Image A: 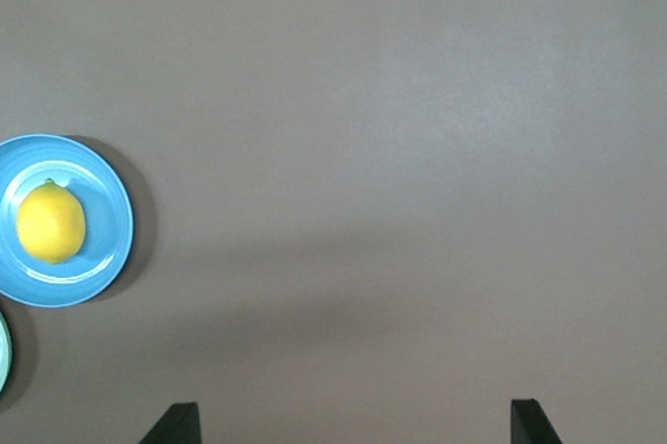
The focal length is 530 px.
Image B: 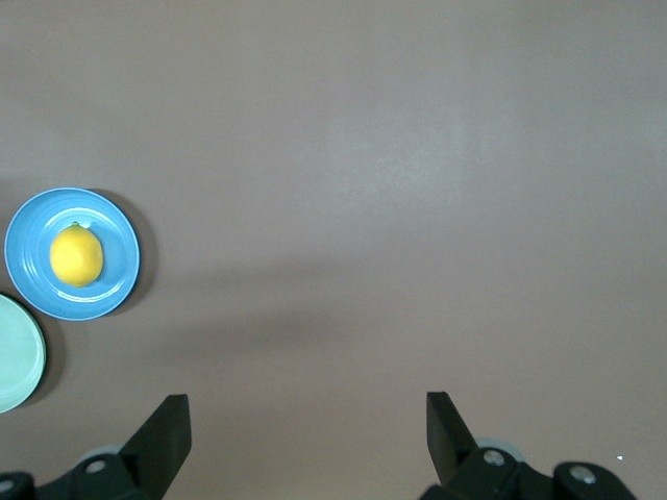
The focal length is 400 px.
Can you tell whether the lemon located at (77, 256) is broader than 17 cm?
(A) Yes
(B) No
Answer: B
